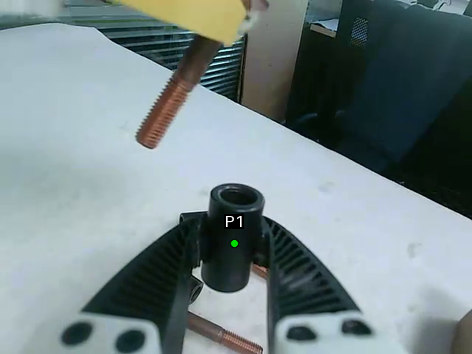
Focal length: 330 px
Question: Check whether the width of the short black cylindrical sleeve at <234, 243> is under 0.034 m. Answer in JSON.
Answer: {"result": true}

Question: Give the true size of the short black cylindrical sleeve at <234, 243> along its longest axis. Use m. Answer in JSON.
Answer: {"result_m": 0.041}

